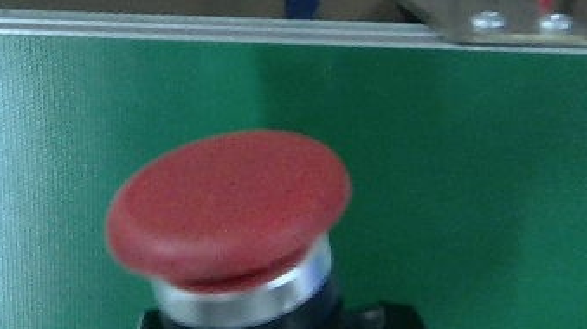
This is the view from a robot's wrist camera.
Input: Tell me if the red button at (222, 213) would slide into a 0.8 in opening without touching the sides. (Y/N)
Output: N
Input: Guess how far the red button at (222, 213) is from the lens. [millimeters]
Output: It's about 133 mm away.
